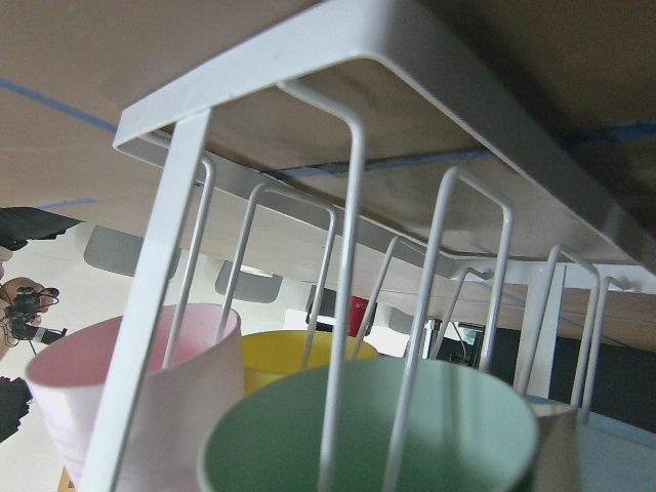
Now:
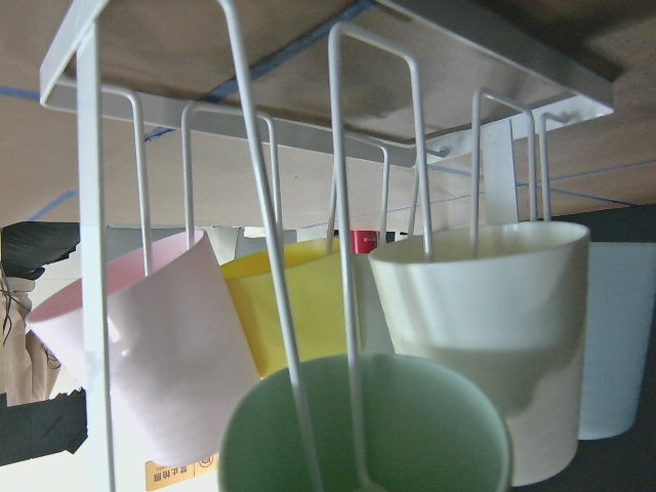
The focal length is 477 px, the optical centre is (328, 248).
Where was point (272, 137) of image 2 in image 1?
[332, 228]
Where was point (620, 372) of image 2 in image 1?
out of view
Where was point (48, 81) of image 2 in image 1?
[131, 132]
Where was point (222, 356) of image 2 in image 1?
hidden
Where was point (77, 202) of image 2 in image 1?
[94, 208]
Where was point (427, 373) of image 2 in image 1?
out of view
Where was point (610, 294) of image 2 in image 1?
out of view
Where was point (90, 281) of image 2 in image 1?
[122, 385]
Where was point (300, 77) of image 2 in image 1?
[380, 184]
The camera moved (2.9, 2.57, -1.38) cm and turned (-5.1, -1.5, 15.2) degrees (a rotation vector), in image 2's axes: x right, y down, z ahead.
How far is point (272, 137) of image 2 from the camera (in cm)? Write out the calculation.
Same point in image 1: (332, 228)
Lens distortion: small
Without the rotation = (332, 228) rotated by (5.1, 1.5, -15.2) degrees = (333, 184)
Shift in x = 333 − 272 = 61 px
Pixels from centre = 333 − 328 = 5 px
Depth = (focal length × move right − pixels from centre × move ahead) ÷ shift = (477 × 2.9 − 5 × (-1.38)) ÷ 61 = (1383.3 − (-6.9)) ÷ 61 = 1390.2 ÷ 61 = 22.8 cm
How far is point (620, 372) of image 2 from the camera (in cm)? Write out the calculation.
Same point in image 1: out of view, so can't triangulate
Estimated depth ≈ 19.4 cm
